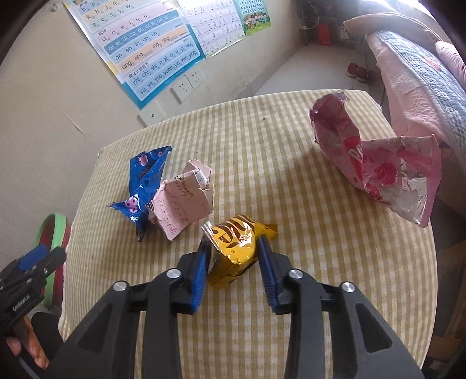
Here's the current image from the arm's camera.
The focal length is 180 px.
Operator: Is the crumpled pink carton at pixel <183, 201> more than 1.3 inches in width? True or false?
Robot: true
Operator: Tell me the distance from the viewpoint to the yellow snack wrapper at pixel <233, 251>. Answer in inches.
Robot: Maybe 4.0 inches.
Operator: What's the depth of the blue wrapper at pixel <143, 181> in this frame? Answer in inches.
Robot: It's roughly 6.9 inches from the lens.
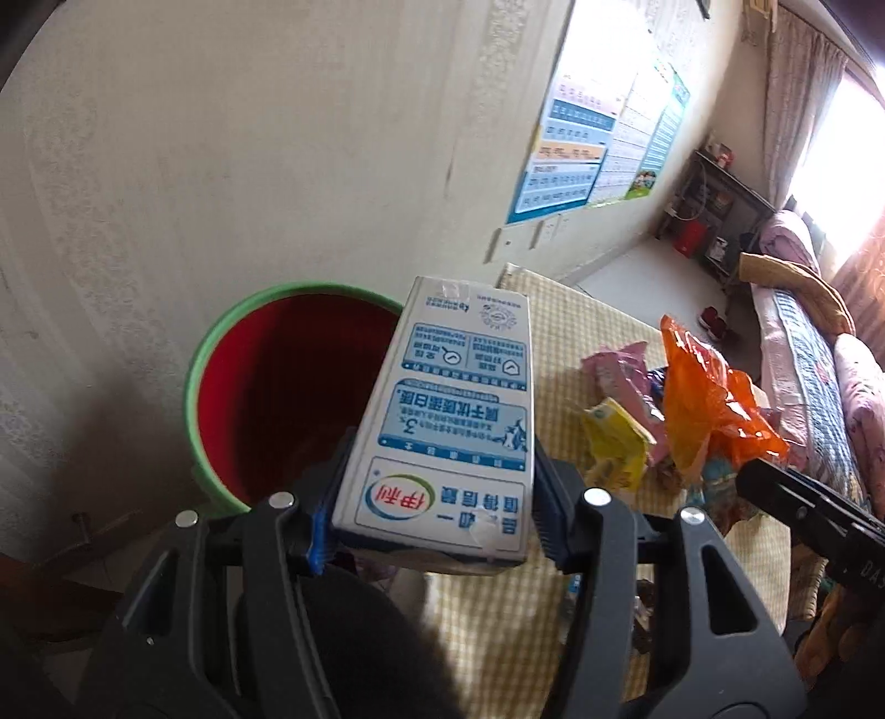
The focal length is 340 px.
Operator: Is the milk carton at pixel <443, 421> more than 4.8 inches in width? True or false?
Robot: false
Operator: Tell me the distance from the viewpoint to the table at pixel <565, 332>. Answer in inches.
Robot: Maybe 15.6 inches.
Operator: What's the depth of the milk carton at pixel <443, 421> in this frame? Answer in inches.
Robot: It's roughly 3.8 inches from the lens.
